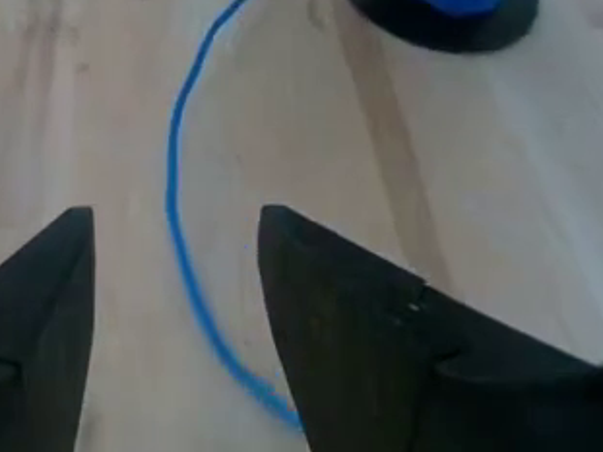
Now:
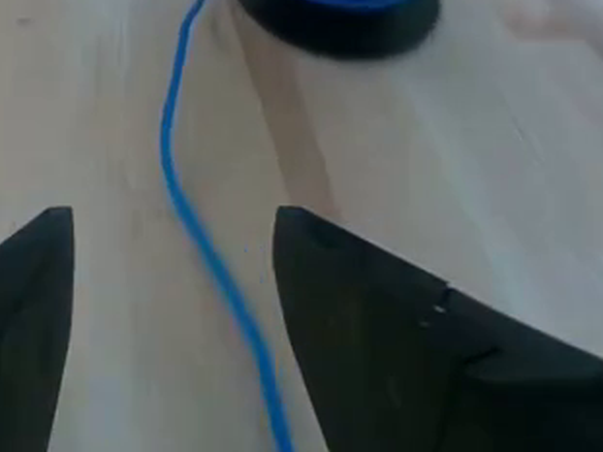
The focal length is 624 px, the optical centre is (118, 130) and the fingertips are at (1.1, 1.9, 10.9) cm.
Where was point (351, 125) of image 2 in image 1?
[444, 111]
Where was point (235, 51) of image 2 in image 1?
[331, 31]
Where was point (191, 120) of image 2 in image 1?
[290, 92]
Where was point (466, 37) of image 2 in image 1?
[559, 35]
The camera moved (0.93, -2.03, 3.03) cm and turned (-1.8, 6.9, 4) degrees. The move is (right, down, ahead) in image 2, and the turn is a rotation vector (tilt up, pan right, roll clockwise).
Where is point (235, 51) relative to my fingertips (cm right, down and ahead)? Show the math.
Match in image 1: (331, 31)
Lens distortion: small
Without the rotation = (331, 31) rotated by (1.8, -6.9, -4) degrees = (243, 3)
Disparity in y = 3 - 51 = -48 px
Pixels from centre = 3 - 130 = -127 px
Depth = (focal length × move down - pixels from centre × move ahead) / disparity = (624 × (-2.03) - (-127) × 3.03) / (-48) = (-1266.72 - (-384.81)) / (-48) = -881.91 / (-48) = 18.4 cm
Right of the camera = (x - centre x) × depth / focal length = (235 - 118) × 18.4 / 624 = 3.4 cm
Down from the camera = (y - centre y) × depth / focal length = (51 - 130) × 18.4 / 624 = -2.3 cm
Offset = (right, down, depth) - fingertips = (3.4, -2.3, 18.4) - (1.1, 1.9, 10.9) = (2.3, -4.2, 7.5) cm
Between the fingers? no
